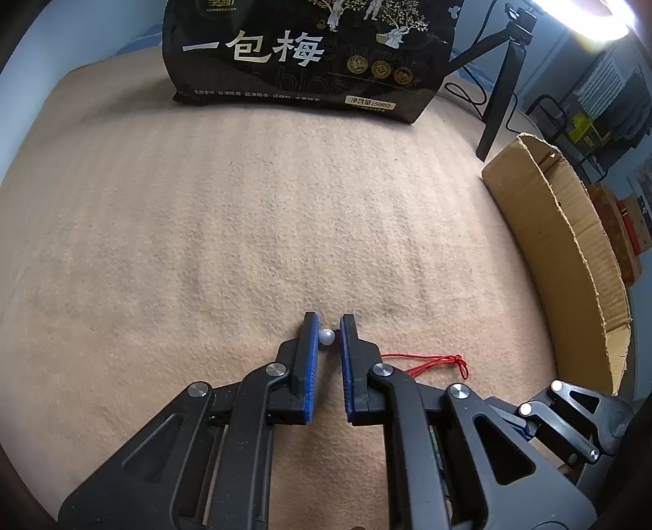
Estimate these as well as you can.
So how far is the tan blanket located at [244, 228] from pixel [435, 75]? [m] roughly 0.204 meters
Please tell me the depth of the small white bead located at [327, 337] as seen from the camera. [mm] roughly 118 millimeters
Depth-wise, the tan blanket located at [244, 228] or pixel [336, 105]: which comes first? the tan blanket located at [244, 228]
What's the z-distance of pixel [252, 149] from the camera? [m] roughly 0.157 meters
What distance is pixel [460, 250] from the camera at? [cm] roughly 16.2 centimeters
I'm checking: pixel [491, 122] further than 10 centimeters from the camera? yes
